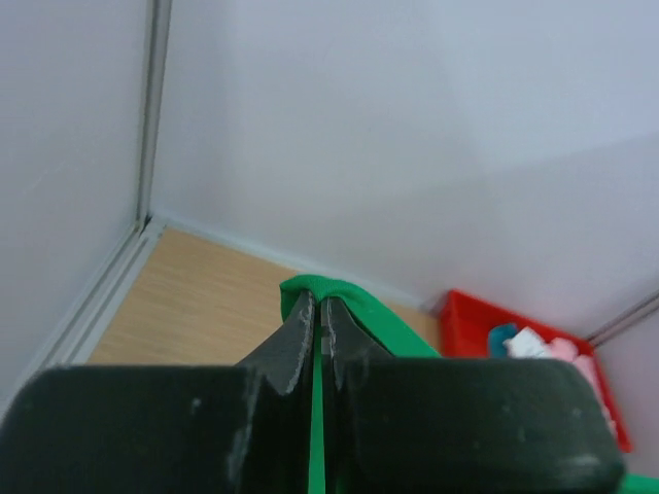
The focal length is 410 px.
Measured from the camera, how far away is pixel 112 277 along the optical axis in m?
0.782

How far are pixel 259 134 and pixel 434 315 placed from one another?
61.8 cm

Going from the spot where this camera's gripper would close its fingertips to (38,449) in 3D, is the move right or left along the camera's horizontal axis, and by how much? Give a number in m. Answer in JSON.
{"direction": "left", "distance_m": 0.018}

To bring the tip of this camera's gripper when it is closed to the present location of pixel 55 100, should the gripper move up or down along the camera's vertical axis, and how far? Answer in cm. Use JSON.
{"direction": "up", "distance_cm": 19.2}

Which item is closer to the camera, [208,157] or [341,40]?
[341,40]

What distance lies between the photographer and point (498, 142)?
0.744 m

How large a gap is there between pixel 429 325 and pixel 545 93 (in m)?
0.572

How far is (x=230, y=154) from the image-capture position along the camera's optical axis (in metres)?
0.814

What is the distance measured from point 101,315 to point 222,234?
31.8 cm

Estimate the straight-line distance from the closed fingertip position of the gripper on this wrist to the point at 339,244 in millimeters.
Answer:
801

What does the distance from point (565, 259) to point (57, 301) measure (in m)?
1.026

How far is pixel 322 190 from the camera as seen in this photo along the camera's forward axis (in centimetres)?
85.4

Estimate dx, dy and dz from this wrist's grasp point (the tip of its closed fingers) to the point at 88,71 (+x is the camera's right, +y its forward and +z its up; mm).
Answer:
(-307, 363, 246)

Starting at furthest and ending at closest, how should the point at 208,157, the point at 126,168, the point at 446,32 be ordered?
1. the point at 208,157
2. the point at 126,168
3. the point at 446,32

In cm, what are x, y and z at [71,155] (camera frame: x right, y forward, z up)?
(-35.2, 54.4, 12.7)

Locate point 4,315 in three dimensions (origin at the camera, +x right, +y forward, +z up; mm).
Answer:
(-424, 520, -86)

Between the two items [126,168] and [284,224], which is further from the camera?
[284,224]

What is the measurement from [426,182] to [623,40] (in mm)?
375

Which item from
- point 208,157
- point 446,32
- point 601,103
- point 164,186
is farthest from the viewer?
point 164,186

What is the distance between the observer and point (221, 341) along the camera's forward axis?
2.517ft

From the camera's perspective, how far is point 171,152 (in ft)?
2.701

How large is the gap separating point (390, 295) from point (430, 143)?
0.421 m

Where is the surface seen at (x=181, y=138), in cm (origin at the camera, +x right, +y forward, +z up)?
(-29.5, 79.9, 22.0)

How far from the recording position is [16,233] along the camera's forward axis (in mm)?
483

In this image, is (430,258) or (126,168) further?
(430,258)

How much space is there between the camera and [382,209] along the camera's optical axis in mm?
872

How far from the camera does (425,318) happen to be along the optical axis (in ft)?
3.334
